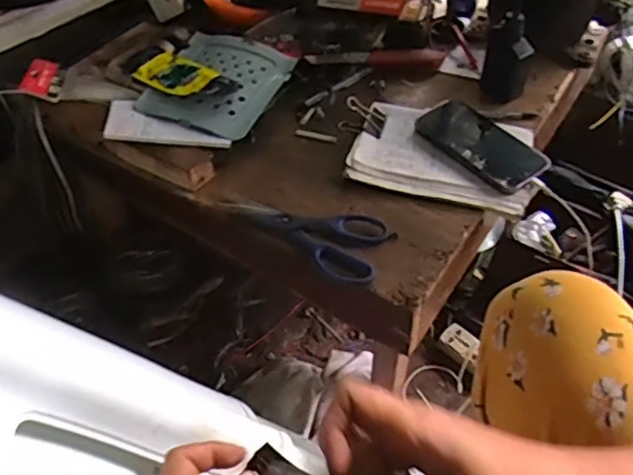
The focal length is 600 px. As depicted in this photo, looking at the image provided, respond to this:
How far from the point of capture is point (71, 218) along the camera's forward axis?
928 millimetres

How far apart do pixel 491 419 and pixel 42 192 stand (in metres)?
0.723

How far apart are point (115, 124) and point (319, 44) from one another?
31.6cm

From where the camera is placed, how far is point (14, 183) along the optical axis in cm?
86.4

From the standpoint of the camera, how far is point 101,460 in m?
0.413

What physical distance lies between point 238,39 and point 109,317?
0.492 m

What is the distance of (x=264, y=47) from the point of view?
0.847 meters

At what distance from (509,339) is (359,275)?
21.5cm

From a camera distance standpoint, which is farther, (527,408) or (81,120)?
(81,120)

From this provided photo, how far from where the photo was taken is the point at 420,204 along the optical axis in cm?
69.3

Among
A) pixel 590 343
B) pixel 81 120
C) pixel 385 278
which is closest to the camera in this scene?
pixel 590 343

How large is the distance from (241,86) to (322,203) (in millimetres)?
212

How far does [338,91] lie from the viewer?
0.840 meters

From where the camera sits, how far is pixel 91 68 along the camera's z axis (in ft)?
2.672

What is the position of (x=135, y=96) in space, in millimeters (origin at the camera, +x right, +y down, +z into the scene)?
(-236, -183, 783)

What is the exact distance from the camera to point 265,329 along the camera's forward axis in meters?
0.986

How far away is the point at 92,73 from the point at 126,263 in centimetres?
31.5

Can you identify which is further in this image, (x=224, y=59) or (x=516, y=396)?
(x=224, y=59)

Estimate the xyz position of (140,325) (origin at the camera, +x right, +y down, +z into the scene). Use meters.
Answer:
(-0.293, 0.146, 1.000)

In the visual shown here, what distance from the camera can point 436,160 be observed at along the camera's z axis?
0.739 metres

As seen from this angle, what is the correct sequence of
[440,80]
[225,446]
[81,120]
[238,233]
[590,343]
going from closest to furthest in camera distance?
[225,446] < [590,343] < [238,233] < [81,120] < [440,80]

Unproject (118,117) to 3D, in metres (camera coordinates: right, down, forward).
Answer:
(-0.247, -0.149, 0.750)
